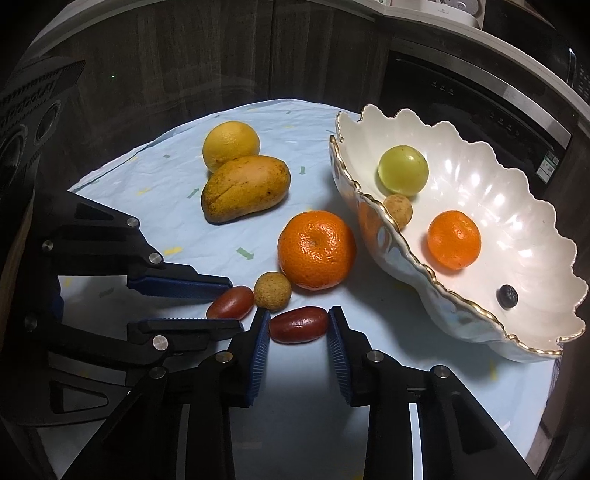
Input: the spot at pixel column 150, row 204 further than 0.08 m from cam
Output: yes
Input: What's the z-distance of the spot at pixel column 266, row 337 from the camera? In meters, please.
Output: I'd estimate 0.11 m.
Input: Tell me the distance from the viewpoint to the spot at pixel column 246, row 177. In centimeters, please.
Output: The depth is 16 cm.
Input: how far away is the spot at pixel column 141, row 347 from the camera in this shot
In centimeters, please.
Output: It's 7 cm away.
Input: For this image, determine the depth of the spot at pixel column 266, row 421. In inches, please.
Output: About 4 in.
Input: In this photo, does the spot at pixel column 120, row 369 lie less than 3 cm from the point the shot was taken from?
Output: no
